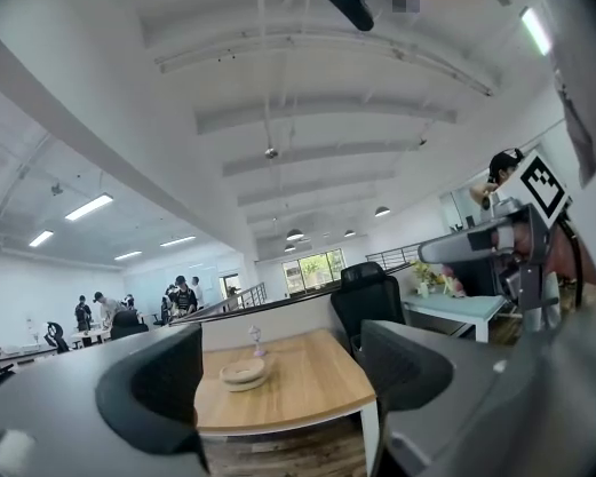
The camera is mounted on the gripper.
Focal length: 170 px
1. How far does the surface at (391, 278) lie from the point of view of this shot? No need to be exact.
1.2 m.
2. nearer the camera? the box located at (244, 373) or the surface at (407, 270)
The box located at (244, 373).
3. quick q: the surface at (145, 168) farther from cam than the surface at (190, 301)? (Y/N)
N.
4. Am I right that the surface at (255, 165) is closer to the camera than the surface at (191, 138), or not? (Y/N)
N.
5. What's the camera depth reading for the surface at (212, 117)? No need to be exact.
2.3 m.
